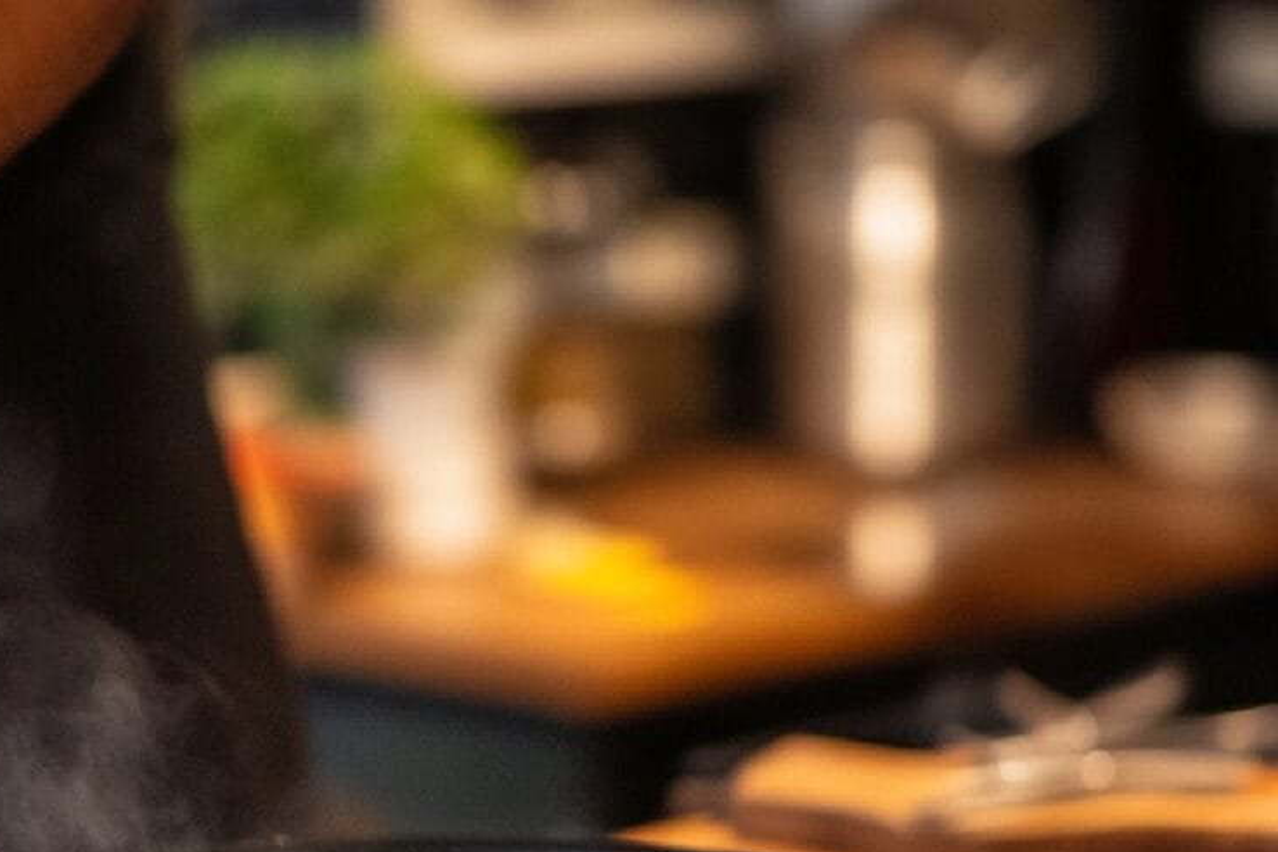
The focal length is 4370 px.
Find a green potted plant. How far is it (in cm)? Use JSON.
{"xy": [366, 262], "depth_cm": 219.2}
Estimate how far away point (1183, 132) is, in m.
2.831
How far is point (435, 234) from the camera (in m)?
2.186
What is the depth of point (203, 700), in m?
1.341
